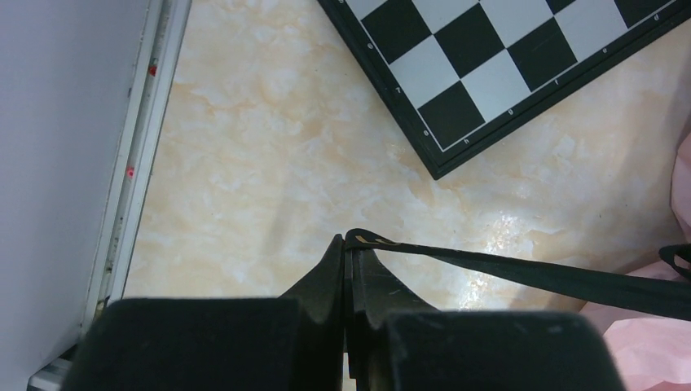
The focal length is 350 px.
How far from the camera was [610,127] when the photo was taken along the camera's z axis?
262mm

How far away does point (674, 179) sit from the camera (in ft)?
0.87

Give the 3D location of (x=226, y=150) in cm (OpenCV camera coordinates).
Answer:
(-9.8, -3.6, 27.8)

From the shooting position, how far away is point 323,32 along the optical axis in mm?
257

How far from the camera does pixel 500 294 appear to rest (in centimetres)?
29.3

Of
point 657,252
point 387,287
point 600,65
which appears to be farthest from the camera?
point 657,252

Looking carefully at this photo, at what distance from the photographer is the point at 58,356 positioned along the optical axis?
14.08 inches

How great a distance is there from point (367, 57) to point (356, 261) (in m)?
0.17

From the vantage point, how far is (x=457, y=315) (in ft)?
0.11

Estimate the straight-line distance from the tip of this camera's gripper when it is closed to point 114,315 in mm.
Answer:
119

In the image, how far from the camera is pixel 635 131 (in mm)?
262

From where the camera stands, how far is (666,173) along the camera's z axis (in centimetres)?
26.7

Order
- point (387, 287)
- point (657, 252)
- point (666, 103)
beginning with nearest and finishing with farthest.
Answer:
1. point (387, 287)
2. point (666, 103)
3. point (657, 252)

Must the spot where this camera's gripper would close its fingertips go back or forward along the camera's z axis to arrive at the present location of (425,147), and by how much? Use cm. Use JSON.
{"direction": "forward", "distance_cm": 10.1}

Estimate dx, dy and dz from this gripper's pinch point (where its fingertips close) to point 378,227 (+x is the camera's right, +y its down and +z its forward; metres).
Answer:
(0.022, 0.007, 0.137)

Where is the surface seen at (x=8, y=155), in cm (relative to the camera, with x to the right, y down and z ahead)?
(-22.6, -2.7, 23.0)

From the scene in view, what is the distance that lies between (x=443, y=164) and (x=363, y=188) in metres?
0.07

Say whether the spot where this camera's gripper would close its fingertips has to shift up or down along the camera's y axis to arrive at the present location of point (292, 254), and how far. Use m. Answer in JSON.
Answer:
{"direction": "down", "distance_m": 0.030}

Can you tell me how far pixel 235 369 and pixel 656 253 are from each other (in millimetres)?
359

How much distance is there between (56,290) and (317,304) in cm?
36.5

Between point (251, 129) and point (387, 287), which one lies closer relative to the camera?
point (387, 287)

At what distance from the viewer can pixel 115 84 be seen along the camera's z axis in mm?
300

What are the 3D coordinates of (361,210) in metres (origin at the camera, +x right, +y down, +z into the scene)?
(0.008, 0.012, 0.284)

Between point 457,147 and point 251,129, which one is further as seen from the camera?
point 251,129

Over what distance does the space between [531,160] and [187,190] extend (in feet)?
0.90

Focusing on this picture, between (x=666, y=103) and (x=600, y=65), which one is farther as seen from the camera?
(x=666, y=103)

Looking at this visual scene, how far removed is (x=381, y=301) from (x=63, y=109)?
29.8cm
